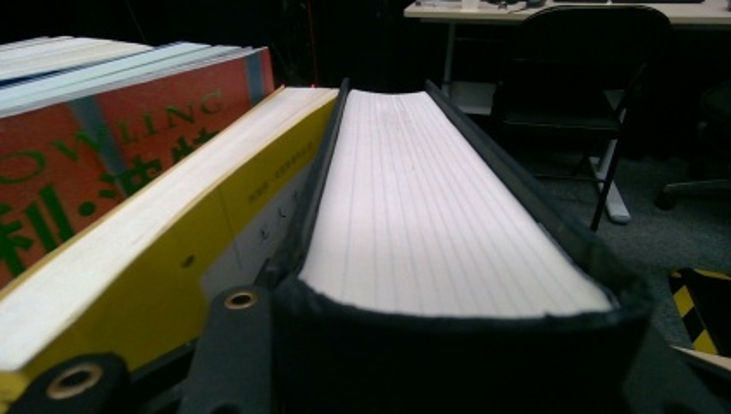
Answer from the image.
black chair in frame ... true
